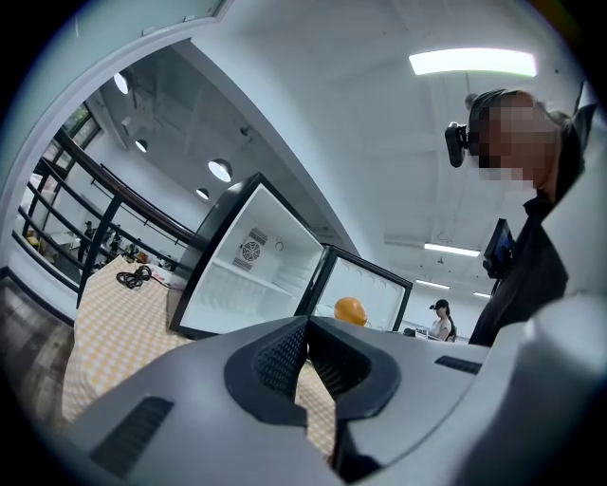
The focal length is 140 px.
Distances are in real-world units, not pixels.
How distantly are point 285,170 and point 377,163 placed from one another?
1.87 metres

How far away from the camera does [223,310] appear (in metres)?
0.46

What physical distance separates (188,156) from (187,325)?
4726 mm

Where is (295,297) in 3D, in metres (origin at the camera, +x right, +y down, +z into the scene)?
(-0.038, 0.216, 0.561)

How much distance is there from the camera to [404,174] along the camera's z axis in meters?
2.24

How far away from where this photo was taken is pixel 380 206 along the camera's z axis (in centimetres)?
315.1

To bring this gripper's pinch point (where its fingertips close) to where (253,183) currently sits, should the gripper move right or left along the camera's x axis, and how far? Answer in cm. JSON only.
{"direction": "left", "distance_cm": 14.4}

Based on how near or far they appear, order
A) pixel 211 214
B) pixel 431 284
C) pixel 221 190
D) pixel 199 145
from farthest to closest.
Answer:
1. pixel 431 284
2. pixel 221 190
3. pixel 199 145
4. pixel 211 214

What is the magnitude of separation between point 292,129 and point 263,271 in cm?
146.9

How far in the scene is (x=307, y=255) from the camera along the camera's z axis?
24.94 inches

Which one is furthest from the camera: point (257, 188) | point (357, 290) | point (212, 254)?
point (357, 290)

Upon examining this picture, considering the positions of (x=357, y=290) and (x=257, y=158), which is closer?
(x=357, y=290)

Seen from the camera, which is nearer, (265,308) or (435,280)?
(265,308)

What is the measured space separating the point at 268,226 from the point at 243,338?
0.55m

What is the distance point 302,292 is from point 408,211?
3.48 m

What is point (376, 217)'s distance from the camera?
330.4 centimetres

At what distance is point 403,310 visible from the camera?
1.673 feet

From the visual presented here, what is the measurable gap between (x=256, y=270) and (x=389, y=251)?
4893 millimetres

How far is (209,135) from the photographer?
2.35 meters

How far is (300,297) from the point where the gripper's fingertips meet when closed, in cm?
46.9

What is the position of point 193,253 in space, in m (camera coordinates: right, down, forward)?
(-0.331, 0.028, 0.362)

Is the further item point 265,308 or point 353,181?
point 353,181

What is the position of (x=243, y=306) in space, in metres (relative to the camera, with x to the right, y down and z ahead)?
(-0.275, 0.276, 0.583)

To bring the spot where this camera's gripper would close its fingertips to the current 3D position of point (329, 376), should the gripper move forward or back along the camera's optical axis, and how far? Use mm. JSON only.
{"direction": "back", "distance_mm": 36}

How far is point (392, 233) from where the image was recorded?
3765 millimetres

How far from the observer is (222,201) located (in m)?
0.45

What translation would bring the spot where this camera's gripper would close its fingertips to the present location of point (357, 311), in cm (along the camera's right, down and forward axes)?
(10.2, 8.8, 16.5)
